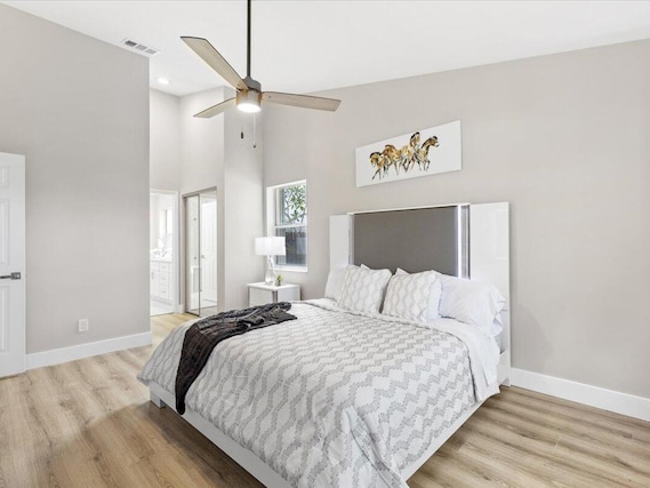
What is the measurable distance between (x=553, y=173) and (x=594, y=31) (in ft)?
3.26

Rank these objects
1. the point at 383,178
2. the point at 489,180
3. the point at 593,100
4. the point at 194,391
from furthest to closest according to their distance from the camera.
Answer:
the point at 383,178 → the point at 489,180 → the point at 593,100 → the point at 194,391

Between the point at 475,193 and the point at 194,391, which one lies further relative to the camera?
the point at 475,193

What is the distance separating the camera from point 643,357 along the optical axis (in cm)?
253

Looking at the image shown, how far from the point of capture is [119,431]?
7.80 feet

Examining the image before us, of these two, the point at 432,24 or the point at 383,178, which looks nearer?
the point at 432,24

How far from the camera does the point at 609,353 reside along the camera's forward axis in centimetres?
266

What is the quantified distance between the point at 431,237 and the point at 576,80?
166cm

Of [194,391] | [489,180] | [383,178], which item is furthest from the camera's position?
[383,178]

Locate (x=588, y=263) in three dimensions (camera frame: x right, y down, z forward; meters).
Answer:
(2.02, 0.15, 2.72)

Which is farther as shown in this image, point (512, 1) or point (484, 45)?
point (484, 45)

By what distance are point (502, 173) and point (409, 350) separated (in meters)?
1.93

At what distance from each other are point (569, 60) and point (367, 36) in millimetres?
1611

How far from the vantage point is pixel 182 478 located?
6.30ft

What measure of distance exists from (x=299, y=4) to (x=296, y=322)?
8.12 ft

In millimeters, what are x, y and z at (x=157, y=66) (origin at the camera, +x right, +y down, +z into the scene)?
(-2216, -2335, 4676)

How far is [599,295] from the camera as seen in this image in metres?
2.69

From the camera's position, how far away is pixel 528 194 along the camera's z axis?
2991 millimetres

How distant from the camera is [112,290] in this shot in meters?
4.12

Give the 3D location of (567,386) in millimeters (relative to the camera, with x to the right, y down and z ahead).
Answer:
(1933, 1140, 2835)

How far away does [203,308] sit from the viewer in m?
5.96

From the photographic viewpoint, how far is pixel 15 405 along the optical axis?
276 centimetres

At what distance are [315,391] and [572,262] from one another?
7.74 feet
